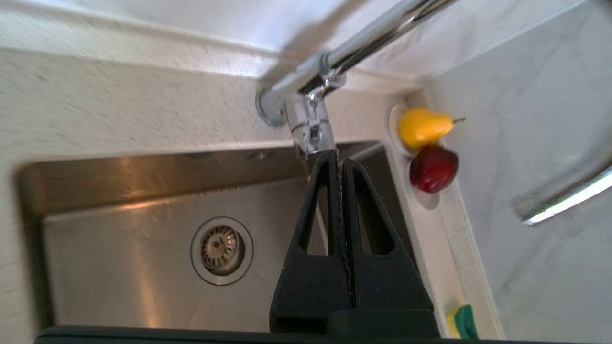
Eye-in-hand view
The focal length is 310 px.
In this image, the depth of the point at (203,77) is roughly 35.0 cm.
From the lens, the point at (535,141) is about 51.5 cm away.
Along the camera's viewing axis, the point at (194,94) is 33.6 cm out.
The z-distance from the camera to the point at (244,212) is 55.8 cm.
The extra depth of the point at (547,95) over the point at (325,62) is 15.9 cm.
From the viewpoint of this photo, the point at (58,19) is 23.7 cm away.
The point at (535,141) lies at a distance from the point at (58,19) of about 64.0 cm.
